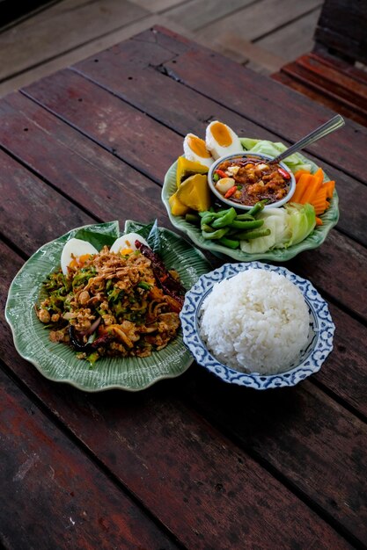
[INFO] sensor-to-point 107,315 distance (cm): 98.0
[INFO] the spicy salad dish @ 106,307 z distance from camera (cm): 98.3
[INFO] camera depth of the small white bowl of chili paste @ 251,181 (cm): 112.8
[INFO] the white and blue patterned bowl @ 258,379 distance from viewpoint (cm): 91.1
